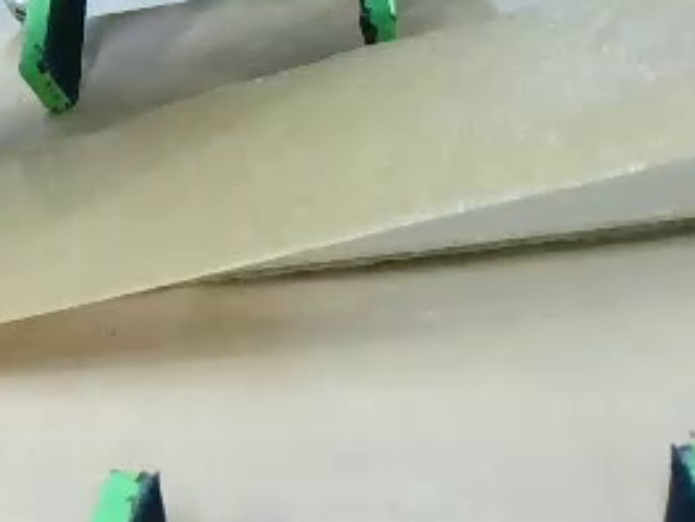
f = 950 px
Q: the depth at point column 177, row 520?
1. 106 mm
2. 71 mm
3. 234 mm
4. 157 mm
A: 4. 157 mm
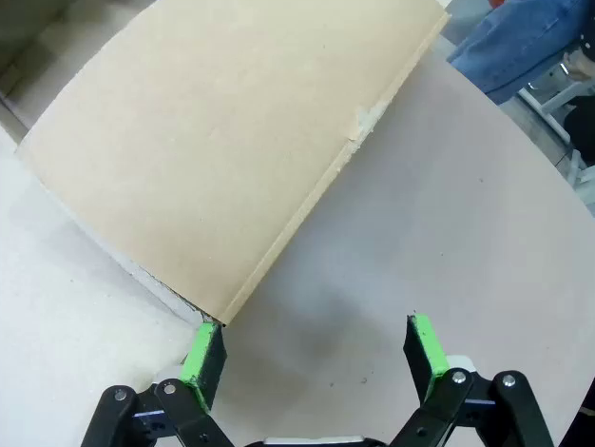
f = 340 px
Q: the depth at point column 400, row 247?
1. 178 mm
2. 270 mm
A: 2. 270 mm
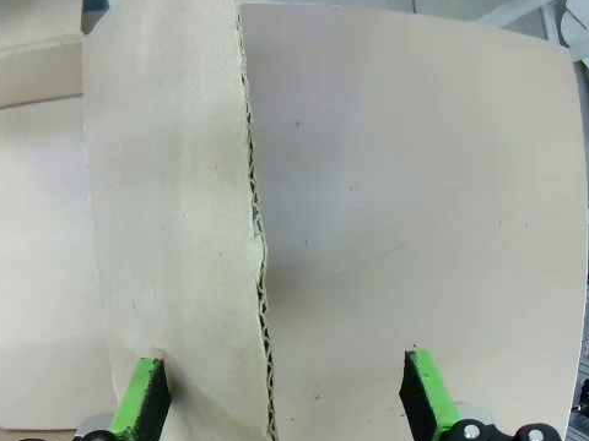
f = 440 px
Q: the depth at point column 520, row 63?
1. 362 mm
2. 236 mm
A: 1. 362 mm
